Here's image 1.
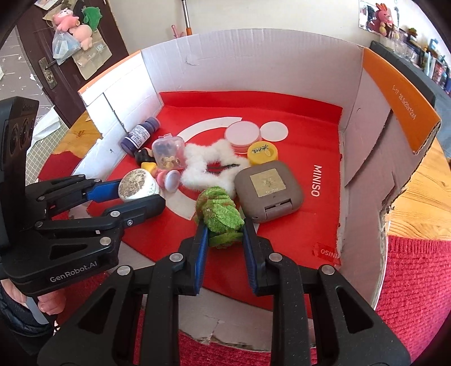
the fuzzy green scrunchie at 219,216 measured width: 2.3 cm.
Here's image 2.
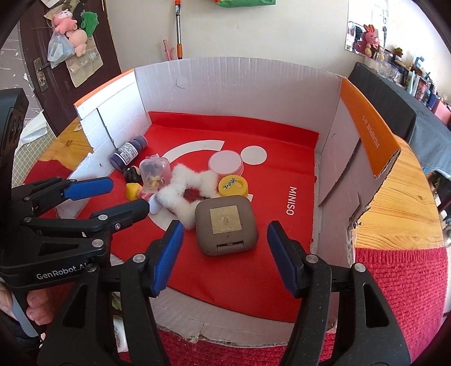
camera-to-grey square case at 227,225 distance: 13.3 cm.
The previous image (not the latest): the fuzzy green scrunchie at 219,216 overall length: 4.3 cm.
